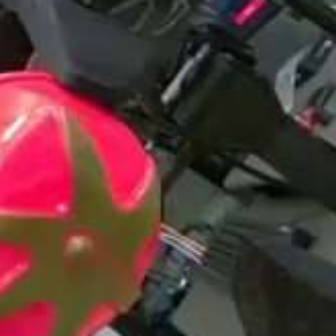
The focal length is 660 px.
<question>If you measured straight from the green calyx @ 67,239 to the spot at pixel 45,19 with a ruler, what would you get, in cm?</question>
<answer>roughly 5.8cm</answer>
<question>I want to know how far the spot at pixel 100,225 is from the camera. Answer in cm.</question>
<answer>roughly 10.8cm</answer>
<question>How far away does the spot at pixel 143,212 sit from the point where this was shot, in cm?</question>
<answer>roughly 11.3cm</answer>
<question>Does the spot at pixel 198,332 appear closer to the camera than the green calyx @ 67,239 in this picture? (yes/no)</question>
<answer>no</answer>
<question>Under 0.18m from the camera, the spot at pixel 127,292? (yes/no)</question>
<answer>yes</answer>
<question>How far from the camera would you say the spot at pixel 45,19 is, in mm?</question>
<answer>roughly 142mm</answer>
